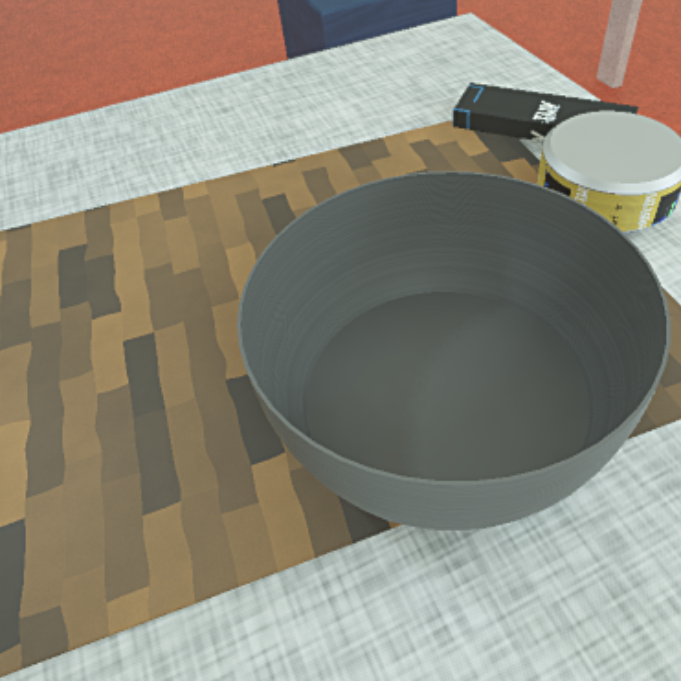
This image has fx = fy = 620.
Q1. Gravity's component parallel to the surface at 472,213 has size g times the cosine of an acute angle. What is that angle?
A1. 6 deg

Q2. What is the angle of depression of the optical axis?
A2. 49 deg

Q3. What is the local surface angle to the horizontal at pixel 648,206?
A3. 90 deg

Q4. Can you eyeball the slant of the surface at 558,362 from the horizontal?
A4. 0 deg

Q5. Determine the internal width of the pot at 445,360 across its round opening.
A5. 0.16 metres

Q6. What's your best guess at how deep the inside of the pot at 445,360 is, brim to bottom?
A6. 0.06 metres

